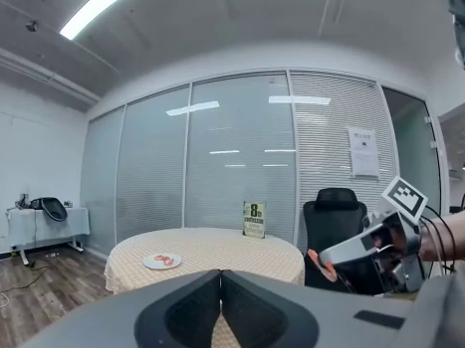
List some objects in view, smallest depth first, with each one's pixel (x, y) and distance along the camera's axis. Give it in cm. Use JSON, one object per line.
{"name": "white plate", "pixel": [151, 261], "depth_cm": 54.4}
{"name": "black office chair", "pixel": [336, 215], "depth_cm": 99.1}

